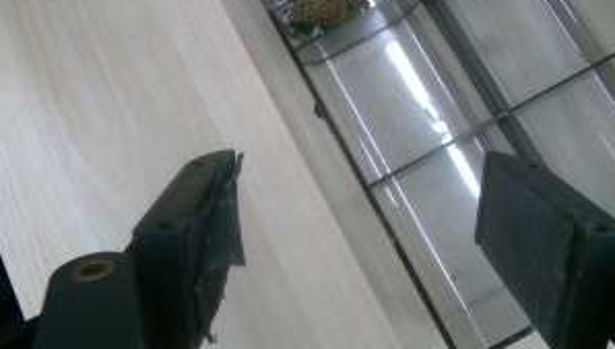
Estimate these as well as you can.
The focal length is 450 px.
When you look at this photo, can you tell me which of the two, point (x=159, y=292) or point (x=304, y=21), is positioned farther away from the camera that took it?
point (x=304, y=21)
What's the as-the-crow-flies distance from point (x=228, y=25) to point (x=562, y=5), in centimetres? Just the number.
14.5
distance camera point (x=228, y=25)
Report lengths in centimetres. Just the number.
19.9
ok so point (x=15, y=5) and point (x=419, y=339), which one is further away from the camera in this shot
point (x=15, y=5)
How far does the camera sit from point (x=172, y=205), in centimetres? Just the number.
7.8
